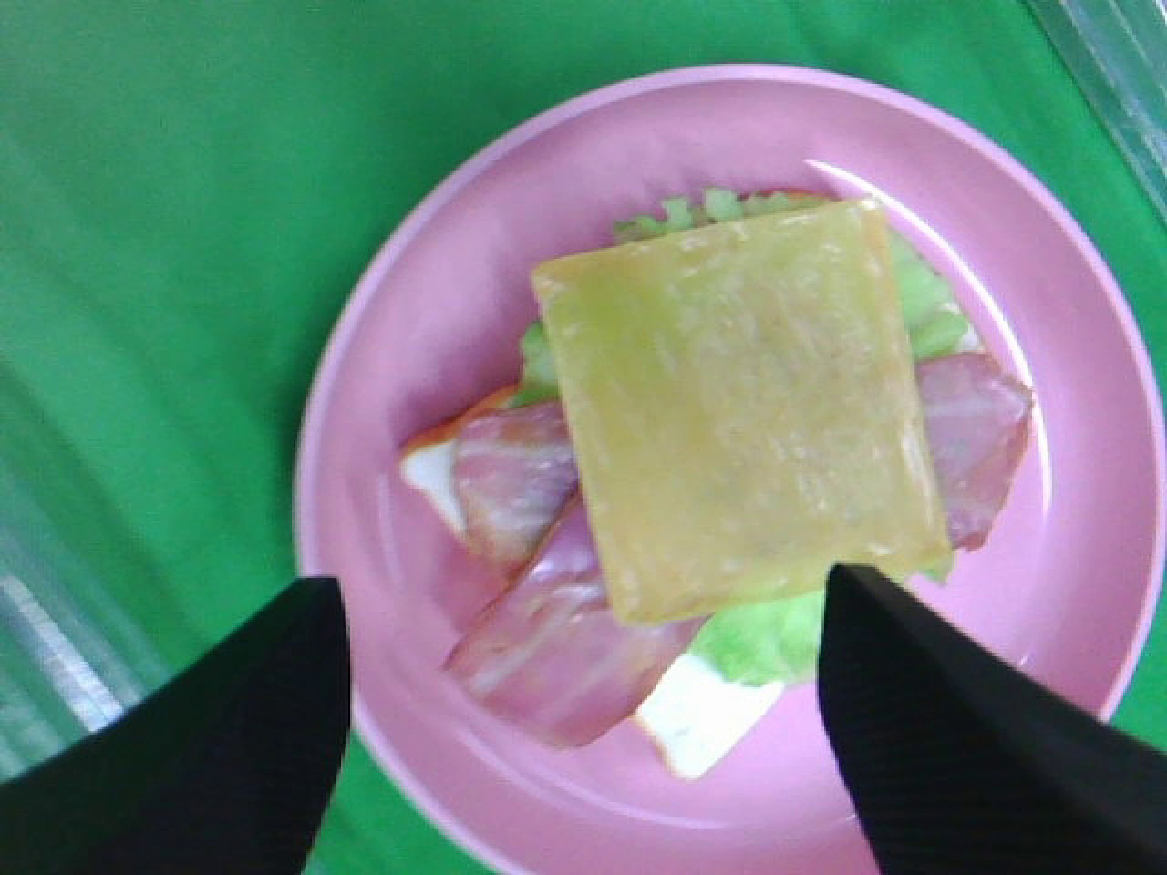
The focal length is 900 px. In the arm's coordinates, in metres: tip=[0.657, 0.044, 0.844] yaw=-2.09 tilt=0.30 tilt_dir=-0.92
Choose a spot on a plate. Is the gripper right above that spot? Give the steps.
Plate: pixel (1060, 591)
Going straight down, the gripper lands at: (526, 504)
Error right in the image ≈ 0.143 m
Error up in the image ≈ -0.027 m
Image right, in the arm's axes = (cos(yaw), sin(yaw)) = (cos(-2.09), sin(-2.09)) = (-0.496, -0.868)
Image up, in the arm's axes = (-sin(yaw), cos(yaw)) = (0.868, -0.496)
Move = error right · image right + error up · image up = 0.143 · (-0.496, -0.868) + (-0.027) · (0.868, -0.496) = (-0.094, -0.111) m
New position = tip + move = (0.657, 0.044) + (-0.094, -0.111) = (0.563, -0.067) m
Distance to move = √((-0.094)² + (-0.111)²) = 0.145 m
Lined up (within 0.02 m)? 0.145 ≥ 0.02, so no
